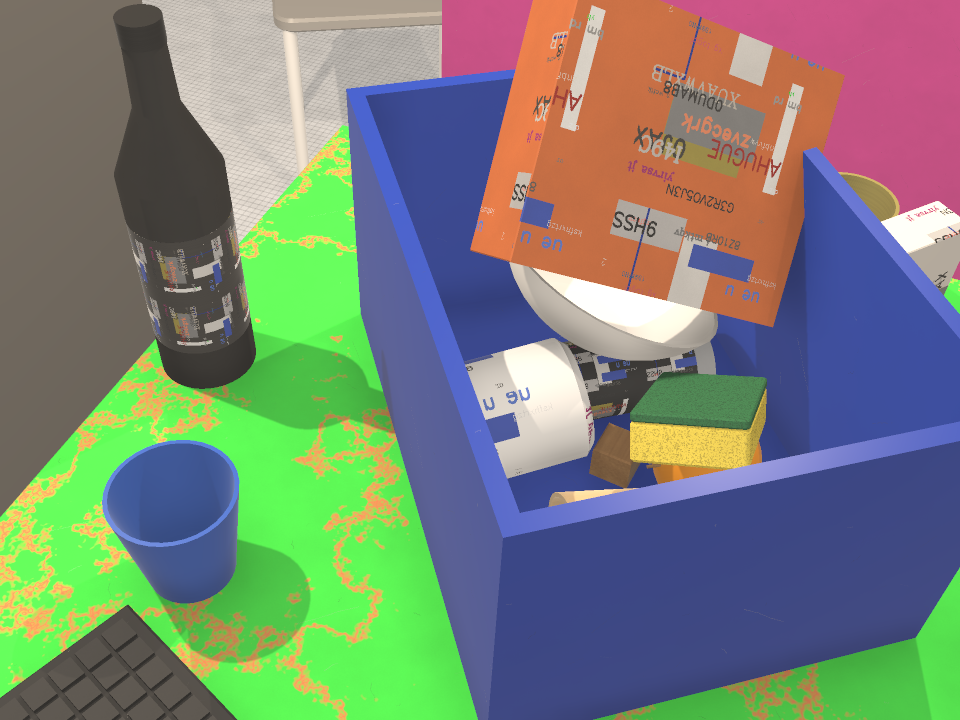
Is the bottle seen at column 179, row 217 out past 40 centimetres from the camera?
yep
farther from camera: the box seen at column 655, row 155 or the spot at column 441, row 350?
the box seen at column 655, row 155
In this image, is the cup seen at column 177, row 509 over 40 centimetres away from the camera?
yep
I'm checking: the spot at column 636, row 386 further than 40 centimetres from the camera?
yep
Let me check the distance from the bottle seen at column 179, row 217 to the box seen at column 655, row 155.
32.4 centimetres
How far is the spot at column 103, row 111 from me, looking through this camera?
111.6 centimetres
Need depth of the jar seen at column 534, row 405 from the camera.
70.0 centimetres
